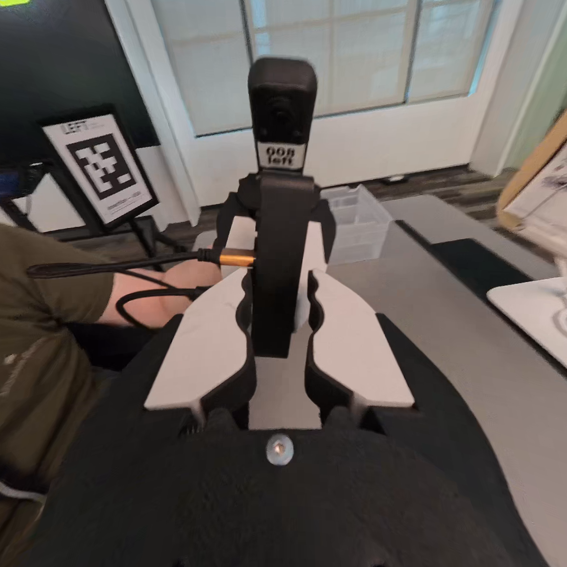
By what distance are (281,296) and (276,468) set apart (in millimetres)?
87

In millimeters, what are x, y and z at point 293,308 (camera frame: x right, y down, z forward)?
(6, 14, 132)

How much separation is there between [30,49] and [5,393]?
1.425 m

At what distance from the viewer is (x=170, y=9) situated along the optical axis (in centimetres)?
193.7

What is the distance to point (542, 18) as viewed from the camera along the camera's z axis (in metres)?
2.002

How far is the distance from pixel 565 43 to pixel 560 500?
145.97 inches

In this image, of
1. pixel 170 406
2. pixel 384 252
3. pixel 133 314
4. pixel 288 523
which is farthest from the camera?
pixel 384 252

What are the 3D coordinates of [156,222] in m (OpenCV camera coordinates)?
(-1.379, -0.663, 2.574)

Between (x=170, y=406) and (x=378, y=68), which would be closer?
(x=170, y=406)

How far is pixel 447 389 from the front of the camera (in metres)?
0.065

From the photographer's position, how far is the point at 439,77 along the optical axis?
2.429 meters

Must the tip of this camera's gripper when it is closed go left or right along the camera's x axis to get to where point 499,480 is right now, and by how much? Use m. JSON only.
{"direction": "right", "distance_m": 0.045}

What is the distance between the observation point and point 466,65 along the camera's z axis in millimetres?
2392

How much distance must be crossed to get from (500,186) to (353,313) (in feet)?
11.061

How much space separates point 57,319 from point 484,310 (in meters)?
0.667

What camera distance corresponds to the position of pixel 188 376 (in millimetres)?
69

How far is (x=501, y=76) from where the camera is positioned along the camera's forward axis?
2.388 meters

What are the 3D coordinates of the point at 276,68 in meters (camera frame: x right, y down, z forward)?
(-0.004, -0.132, 0.146)

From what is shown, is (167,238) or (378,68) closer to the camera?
(167,238)

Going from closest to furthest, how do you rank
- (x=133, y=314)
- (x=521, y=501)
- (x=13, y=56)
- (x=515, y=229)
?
(x=521, y=501), (x=515, y=229), (x=133, y=314), (x=13, y=56)

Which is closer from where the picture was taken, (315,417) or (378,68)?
(315,417)

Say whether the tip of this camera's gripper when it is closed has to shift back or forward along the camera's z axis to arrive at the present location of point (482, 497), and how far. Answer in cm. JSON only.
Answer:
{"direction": "back", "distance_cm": 9.9}

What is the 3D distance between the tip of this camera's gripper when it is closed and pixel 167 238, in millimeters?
1964

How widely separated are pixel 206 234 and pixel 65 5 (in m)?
1.071

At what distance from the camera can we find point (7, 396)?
0.902 feet

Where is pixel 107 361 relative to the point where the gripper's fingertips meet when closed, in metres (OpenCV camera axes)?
(-0.413, 0.192, 0.416)

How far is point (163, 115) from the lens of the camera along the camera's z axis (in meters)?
2.232
